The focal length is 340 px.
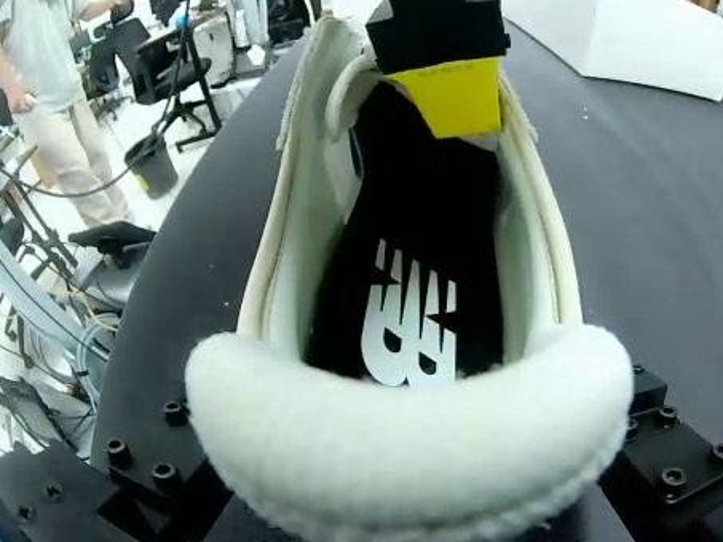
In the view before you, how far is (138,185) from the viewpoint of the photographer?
5.135ft

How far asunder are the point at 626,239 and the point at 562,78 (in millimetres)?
254

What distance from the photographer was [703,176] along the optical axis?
0.549ft

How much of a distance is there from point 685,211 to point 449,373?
0.218 metres

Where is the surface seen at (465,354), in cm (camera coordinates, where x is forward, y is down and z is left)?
(9.7, 2.6, -3.0)

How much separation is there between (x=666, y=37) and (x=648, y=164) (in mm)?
249

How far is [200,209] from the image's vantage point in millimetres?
223

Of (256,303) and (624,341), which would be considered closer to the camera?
(256,303)

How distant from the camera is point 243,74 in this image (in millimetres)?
1562

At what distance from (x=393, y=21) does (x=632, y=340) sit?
0.161 m

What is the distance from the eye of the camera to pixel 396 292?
0.368 feet

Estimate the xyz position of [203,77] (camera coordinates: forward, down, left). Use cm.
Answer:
(149.8, -100.9, 93.0)

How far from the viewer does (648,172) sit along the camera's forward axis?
0.179 metres

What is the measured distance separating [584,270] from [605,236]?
0.032 m

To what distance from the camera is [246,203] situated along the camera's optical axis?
8.56 inches

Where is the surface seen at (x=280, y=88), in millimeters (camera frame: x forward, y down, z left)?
(339, -203, 102)

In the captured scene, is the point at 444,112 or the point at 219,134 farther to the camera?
the point at 219,134

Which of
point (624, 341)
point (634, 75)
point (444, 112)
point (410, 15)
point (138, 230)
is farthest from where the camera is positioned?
point (138, 230)

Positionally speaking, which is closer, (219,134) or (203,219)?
(203,219)

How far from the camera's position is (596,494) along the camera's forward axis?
0.279 feet

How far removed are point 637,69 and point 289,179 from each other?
1.491ft

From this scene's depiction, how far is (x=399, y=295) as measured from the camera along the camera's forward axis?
0.366 feet

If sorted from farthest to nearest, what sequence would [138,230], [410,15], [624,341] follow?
[138,230]
[624,341]
[410,15]
